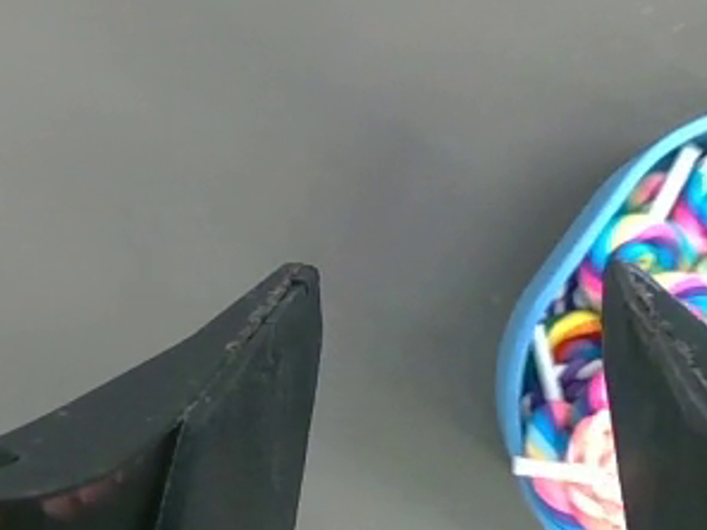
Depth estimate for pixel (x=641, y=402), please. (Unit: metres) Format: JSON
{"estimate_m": 0.115}
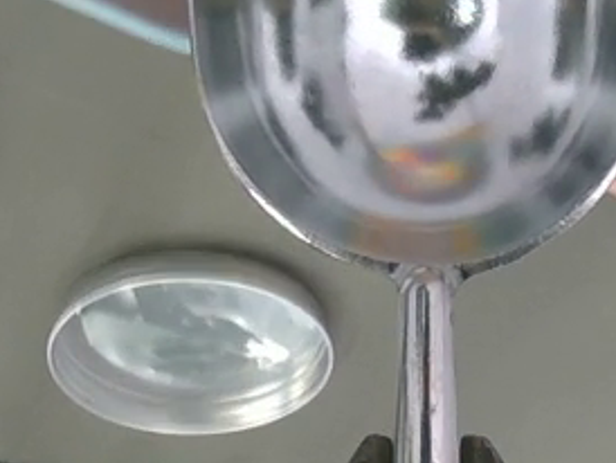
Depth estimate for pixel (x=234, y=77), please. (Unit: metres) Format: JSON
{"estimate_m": 0.120}
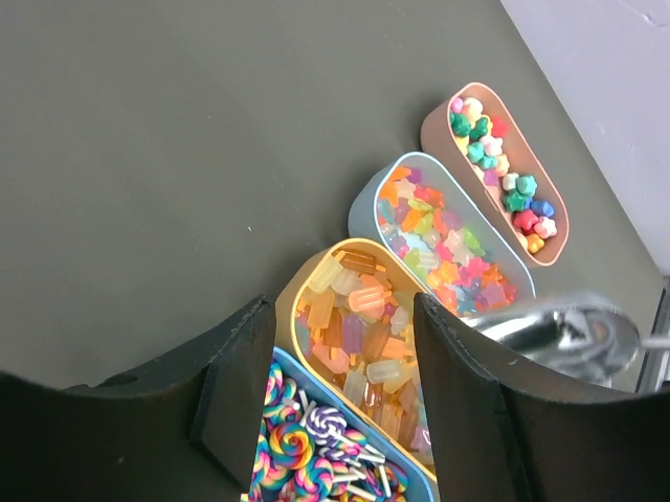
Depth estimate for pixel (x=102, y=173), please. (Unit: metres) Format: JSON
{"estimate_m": 0.242}
